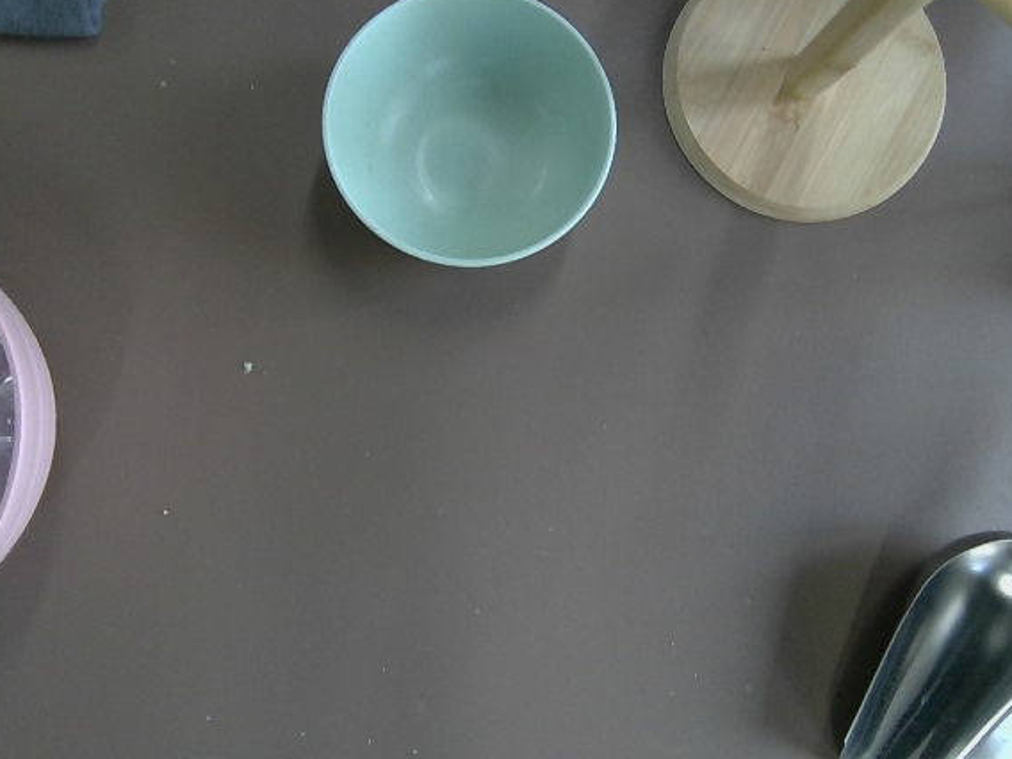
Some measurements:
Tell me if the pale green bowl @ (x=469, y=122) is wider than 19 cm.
nope
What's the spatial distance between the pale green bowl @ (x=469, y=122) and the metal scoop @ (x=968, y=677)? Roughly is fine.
37 cm
